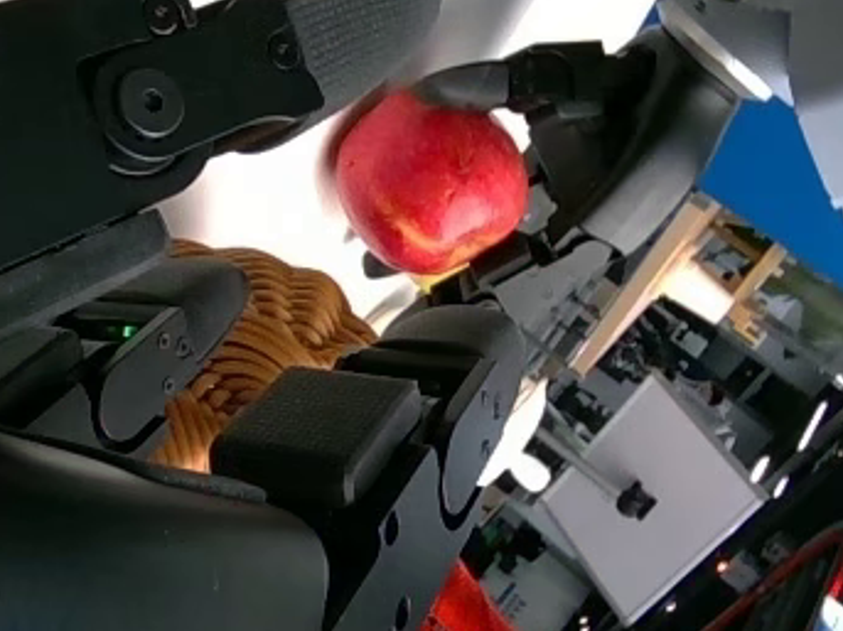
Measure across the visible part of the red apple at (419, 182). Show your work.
Real size ≈ 7.5 cm
Edges: (351, 228), (503, 127)
Apparent size = √((503 - 351)² + (228 - 127)²) = 182 px
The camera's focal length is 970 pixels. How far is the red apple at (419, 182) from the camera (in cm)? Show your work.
Depth = focal length · real size / apparent size = 970 · 7.5 / 182 = 40.0 cm
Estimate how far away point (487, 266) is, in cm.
41.1
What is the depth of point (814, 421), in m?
5.412
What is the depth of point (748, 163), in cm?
119.9
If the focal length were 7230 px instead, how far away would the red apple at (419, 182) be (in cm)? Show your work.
Depth = focal length · real size / apparent size = 7230 · 7.5 / 182 = 297.9 cm
